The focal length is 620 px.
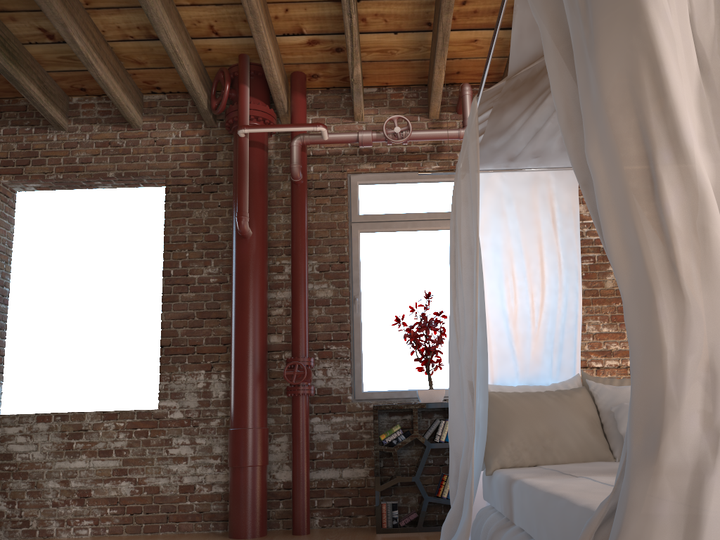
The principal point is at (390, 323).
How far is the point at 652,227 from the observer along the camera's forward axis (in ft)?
3.74

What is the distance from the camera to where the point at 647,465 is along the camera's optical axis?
1.07m

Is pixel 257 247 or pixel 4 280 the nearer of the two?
pixel 257 247

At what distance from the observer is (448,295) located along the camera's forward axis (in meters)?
4.77

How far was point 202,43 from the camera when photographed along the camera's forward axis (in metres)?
4.37

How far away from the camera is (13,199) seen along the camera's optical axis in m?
5.01

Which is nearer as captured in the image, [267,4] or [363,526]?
[267,4]

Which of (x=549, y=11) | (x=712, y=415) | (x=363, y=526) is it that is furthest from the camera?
(x=363, y=526)

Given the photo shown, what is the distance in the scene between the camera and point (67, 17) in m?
3.78

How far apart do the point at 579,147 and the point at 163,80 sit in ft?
13.8

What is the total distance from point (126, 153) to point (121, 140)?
11 centimetres

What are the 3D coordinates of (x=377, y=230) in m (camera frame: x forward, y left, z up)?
(4.84, 0.11, 0.73)

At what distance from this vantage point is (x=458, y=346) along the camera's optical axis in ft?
10.2

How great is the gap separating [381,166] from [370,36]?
3.06 ft

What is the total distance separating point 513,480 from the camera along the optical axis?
2405 millimetres

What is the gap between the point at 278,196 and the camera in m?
4.80

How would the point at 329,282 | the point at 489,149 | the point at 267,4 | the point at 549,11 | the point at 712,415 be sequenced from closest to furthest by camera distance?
the point at 712,415 → the point at 549,11 → the point at 489,149 → the point at 267,4 → the point at 329,282

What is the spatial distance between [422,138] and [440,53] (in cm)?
58

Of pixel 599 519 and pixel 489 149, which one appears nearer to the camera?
pixel 599 519

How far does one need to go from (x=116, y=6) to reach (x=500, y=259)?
9.73 feet

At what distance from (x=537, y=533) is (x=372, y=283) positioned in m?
3.06

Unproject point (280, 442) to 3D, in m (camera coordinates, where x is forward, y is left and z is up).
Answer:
(4.50, 0.80, -0.86)

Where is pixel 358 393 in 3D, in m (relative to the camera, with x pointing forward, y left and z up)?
(4.62, 0.24, -0.52)
